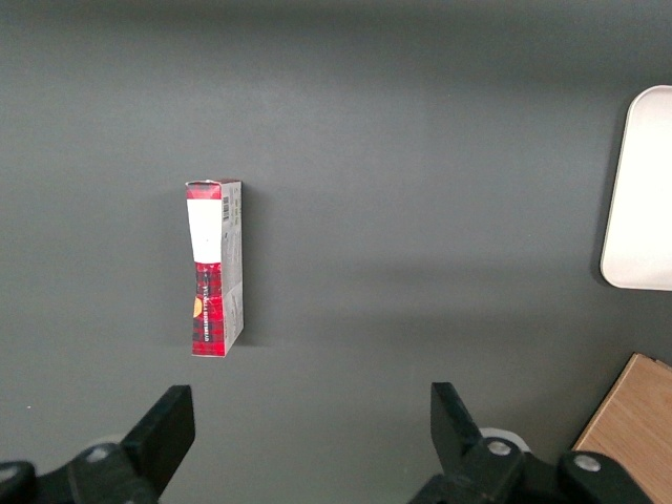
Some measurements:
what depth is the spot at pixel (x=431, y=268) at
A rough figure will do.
55 cm.
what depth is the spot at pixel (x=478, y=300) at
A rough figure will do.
56 cm.
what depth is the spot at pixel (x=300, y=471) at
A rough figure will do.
62 cm.
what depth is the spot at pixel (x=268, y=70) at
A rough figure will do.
50 cm.
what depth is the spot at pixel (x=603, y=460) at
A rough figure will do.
9 cm.
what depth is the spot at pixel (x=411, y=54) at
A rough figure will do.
50 cm.
